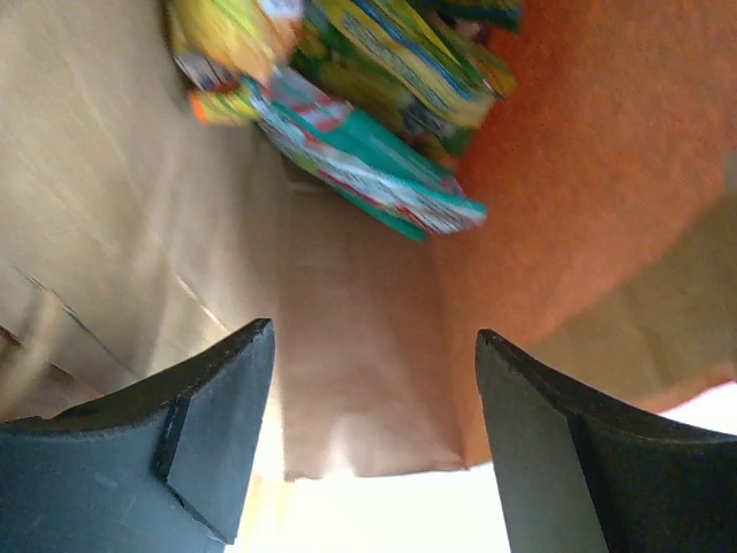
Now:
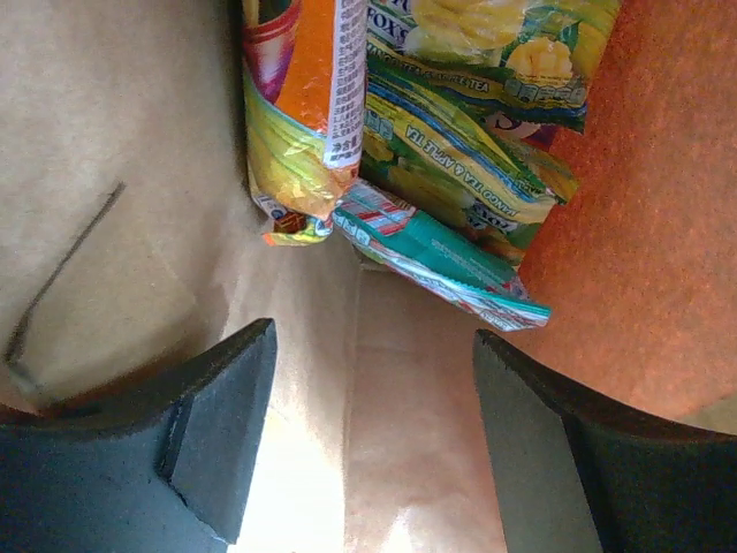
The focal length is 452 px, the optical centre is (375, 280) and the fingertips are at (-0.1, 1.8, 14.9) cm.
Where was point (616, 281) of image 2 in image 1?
[547, 182]
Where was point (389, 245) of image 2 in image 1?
[325, 141]
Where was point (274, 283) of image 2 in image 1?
[202, 176]
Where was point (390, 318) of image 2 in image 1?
[322, 240]
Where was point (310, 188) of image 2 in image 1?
[246, 37]
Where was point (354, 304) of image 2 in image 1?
[284, 225]
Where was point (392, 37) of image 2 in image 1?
out of view
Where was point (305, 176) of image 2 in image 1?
[241, 20]
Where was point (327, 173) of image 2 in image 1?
[265, 20]
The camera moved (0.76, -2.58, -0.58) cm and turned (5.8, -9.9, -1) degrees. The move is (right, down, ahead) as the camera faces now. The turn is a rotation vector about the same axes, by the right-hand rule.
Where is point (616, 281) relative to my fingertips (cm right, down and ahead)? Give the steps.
In image 1: (547, 182)
Lens distortion: small
With the camera's turn undone = (547, 182) rotated by (-5.8, 9.9, 1) degrees = (641, 227)
Disparity in y = 227 − 281 = -54 px
Pixels from centre = 227 − 280 = -53 px
Depth = (focal length × move down − pixels from centre × move ahead) / disparity = (452 × (-2.58) − (-53) × (-0.58)) / (-54) = (-1166.16 − 30.74) / (-54) = -1196.9 / (-54) = 22.2 cm
Right of the camera ≈ 12.0 cm
Down from the camera ≈ 0.0 cm
Offset = (right, down, depth) − fingertips = (12.0, 0.0, 22.2) − (-0.1, 1.8, 14.9) = (12.1, -1.8, 7.3) cm
Would closing now pinch that exact spot? no
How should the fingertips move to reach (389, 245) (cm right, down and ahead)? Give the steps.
In image 1: (325, 141)
Lens distortion: small
With the camera's turn undone = (325, 141) rotated by (-5.8, 9.9, 1) degrees = (406, 190)
Disparity in y = 190 − 245 = -55 px
Pixels from centre = 190 − 280 = -90 px
Depth = (focal length × move down − pixels from centre × move ahead) / disparity = (452 × (-2.58) − (-90) × (-0.58)) / (-55) = (-1166.16 − 52.2) / (-55) = -1218.36 / (-55) = 22.2 cm
Right of the camera = (x − centre x) × depth / focal length = (389 − 375) × 22.2 / 452 = 0.7 cm
Down from the camera = (y − centre y) × depth / focal length = (245 − 280) × 22.2 / 452 = -1.7 cm
Offset = (right, down, depth) − fingertips = (0.7, -1.7, 22.2) − (-0.1, 1.8, 14.9) = (0.8, -3.5, 7.3) cm
Would closing now pinch that exact spot? no
